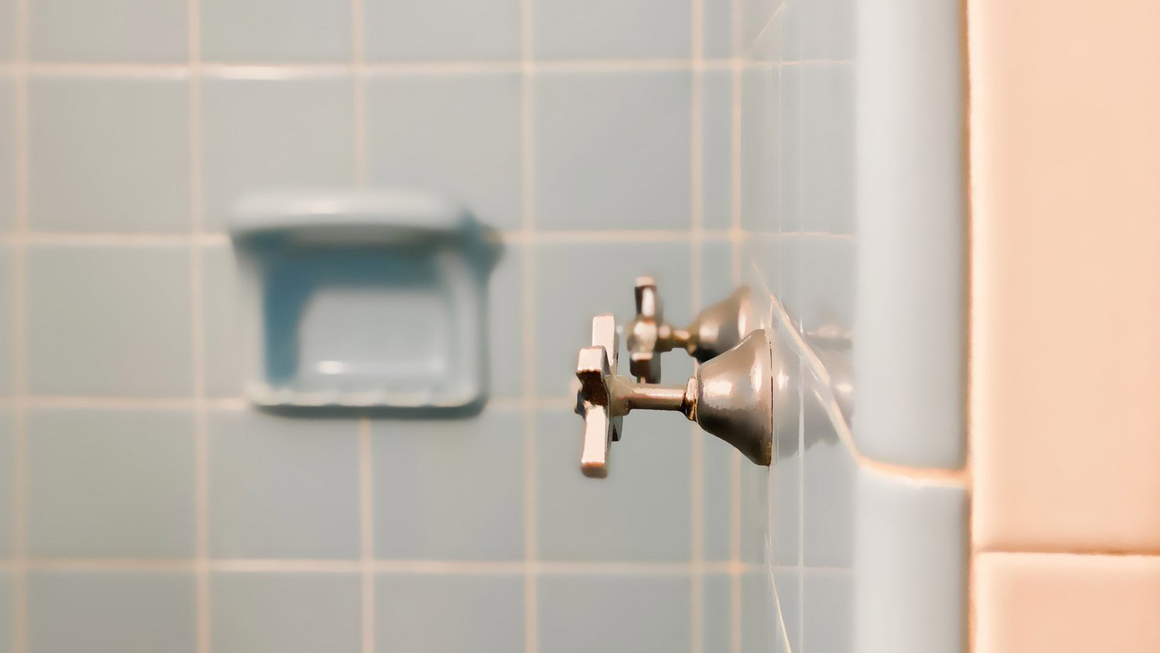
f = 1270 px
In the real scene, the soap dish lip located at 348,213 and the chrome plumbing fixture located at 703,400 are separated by 15 inches, point to point.
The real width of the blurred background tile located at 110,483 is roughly 4 inches.
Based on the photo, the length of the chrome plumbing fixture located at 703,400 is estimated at 3 inches.
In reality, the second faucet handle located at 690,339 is 3 inches wide.
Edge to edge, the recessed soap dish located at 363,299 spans 6 inches.
